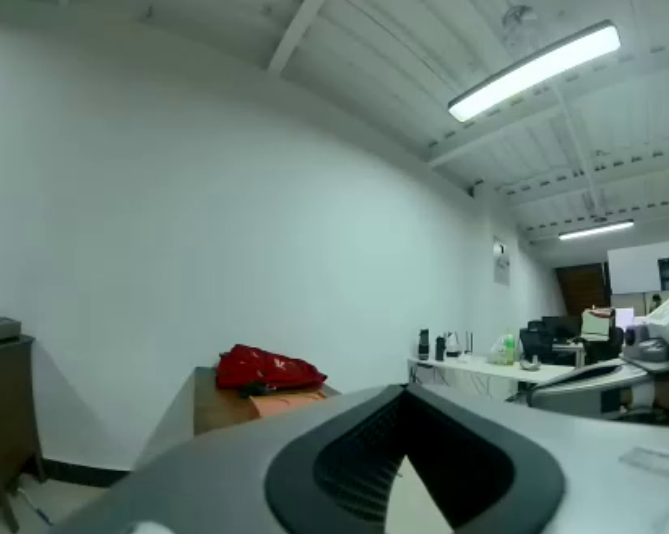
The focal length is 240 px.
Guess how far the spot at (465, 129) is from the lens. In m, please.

1.89 m

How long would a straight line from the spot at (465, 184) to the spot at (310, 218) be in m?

2.20 m

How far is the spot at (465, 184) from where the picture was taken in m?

2.68 m

